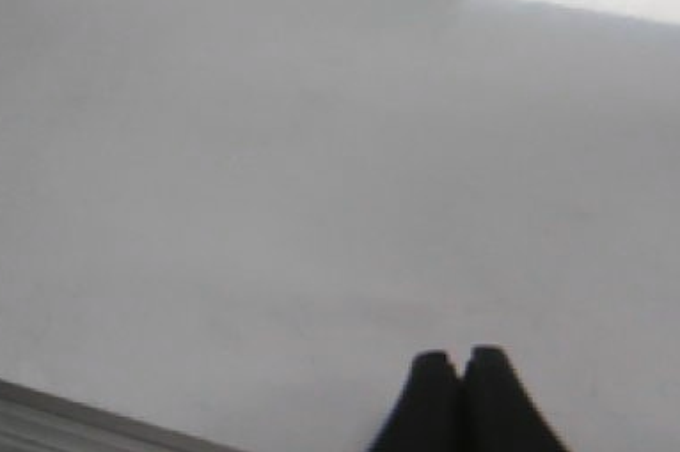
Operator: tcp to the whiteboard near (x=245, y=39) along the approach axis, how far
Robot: The whiteboard near (x=245, y=39): 0.107 metres.
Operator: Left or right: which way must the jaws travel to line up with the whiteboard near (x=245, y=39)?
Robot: From what I can see, left.
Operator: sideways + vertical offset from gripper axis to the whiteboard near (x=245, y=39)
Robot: Move 0.051 metres left and 0.030 metres up.
